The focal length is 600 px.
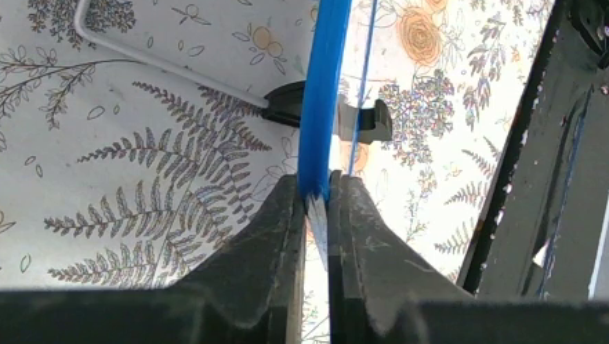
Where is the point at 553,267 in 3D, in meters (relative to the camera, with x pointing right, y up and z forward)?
(0.188, -0.072, 0.448)

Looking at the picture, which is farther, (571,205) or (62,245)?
(571,205)

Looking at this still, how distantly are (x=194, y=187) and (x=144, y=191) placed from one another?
2.4 centimetres

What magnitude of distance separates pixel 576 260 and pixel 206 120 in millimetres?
330

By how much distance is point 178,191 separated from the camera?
28.2cm

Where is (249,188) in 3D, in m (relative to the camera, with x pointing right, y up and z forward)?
(-0.027, -0.008, 0.303)

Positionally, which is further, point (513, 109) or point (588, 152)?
point (588, 152)

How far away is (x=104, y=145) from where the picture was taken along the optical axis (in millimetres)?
263

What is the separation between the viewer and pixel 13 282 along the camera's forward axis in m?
0.238

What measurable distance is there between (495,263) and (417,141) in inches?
4.14

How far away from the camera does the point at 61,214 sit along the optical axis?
9.86 inches

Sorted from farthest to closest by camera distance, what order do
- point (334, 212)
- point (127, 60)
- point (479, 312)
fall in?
point (127, 60) → point (334, 212) → point (479, 312)

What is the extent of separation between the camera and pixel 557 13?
0.508 metres

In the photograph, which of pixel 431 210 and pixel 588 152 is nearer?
pixel 431 210

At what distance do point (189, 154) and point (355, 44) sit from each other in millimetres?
132

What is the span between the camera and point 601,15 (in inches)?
21.12

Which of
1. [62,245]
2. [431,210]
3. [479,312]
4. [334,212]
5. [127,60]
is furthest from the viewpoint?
[431,210]

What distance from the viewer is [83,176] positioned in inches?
10.11

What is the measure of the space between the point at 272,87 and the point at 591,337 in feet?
0.961

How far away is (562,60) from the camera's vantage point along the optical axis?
0.498m

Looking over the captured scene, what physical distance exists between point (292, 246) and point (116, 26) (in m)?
0.209

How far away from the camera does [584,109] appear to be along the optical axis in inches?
19.99

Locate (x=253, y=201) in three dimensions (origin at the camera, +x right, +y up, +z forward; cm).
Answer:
(-2.5, -1.4, 30.4)
